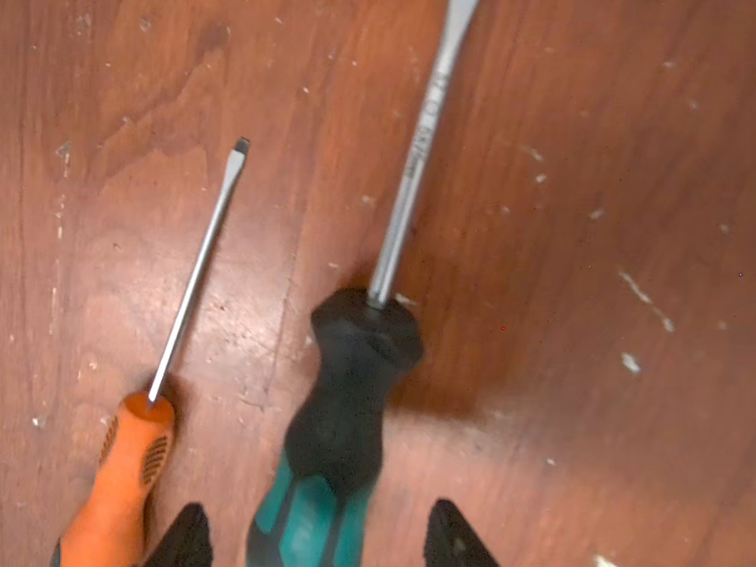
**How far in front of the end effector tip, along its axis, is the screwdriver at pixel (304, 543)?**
0.6cm

